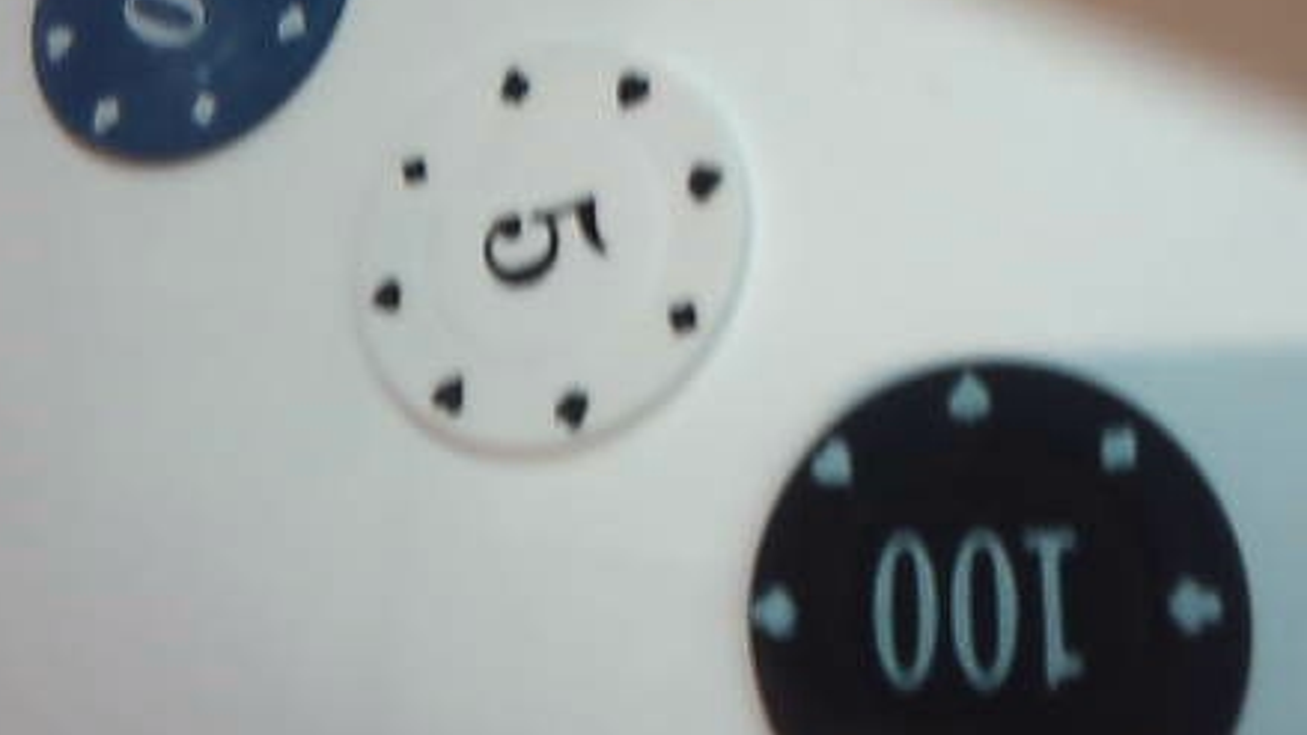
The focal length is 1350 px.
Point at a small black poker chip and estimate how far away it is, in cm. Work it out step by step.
Position in the image: (1004, 626)
Edges: (751, 626), (1248, 626)
Span in pixels = 1248 - 751 = 497 px
Actual span ≈ 3.8 cm
Depth = focal length × actual span / span in pixels = 1350 × 3.8 / 497 = 10.3 cm
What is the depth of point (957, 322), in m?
0.112
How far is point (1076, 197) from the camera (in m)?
0.113
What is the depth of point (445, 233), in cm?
12.7
